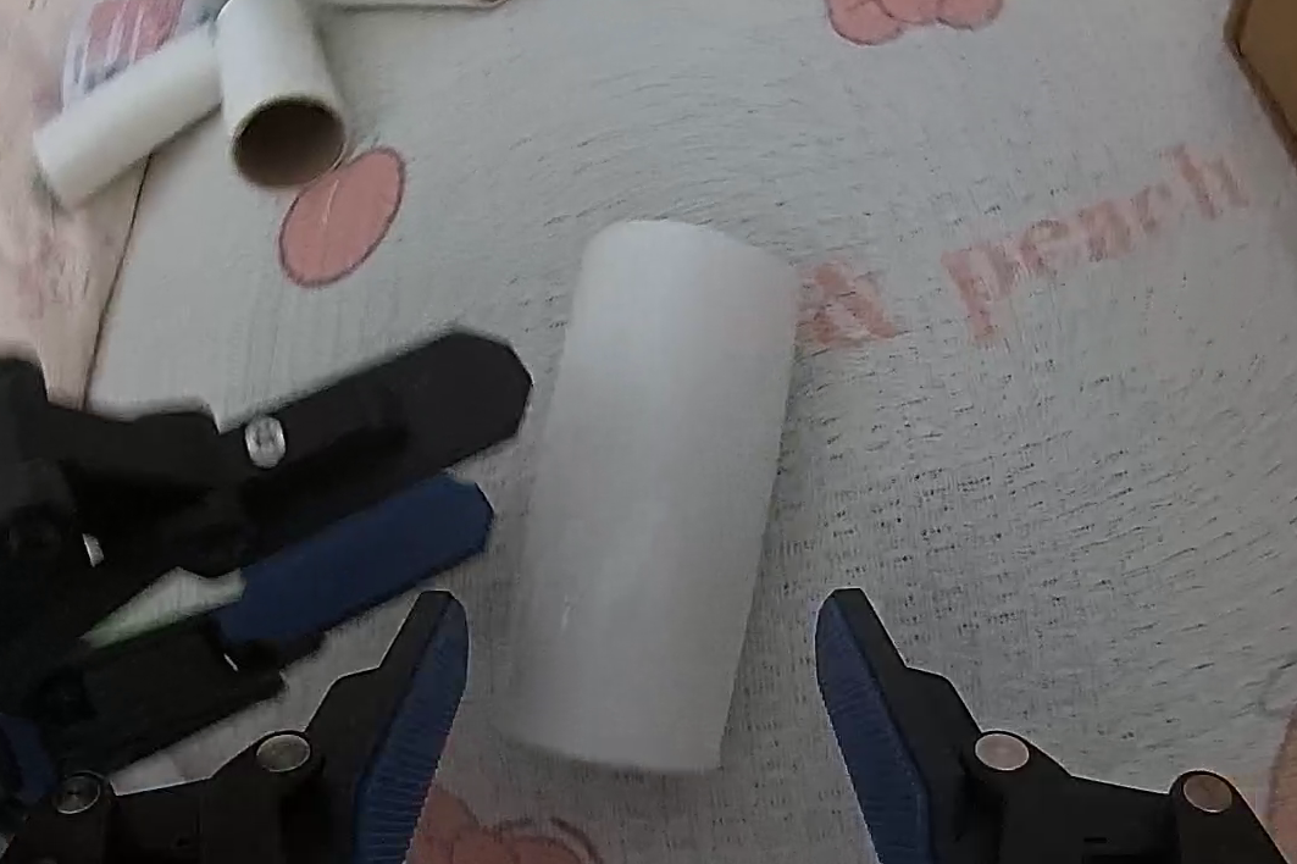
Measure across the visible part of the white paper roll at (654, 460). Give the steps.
Actual span ≈ 10.0 cm
Endpoints: (602, 766), (695, 226)
Span in the image = √((695 - 602)² + (766 - 226)²) = 548 px
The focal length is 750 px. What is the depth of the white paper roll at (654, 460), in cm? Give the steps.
Distance from the camera = focal length × actual span / span in the image = 750 × 10.0 / 548 = 13.7 cm
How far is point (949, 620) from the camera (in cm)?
13.3
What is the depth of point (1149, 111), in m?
0.143
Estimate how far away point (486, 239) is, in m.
0.203
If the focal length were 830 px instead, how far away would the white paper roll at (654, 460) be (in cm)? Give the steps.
Distance from the camera = focal length × actual span / span in the image = 830 × 10.0 / 548 = 15.1 cm
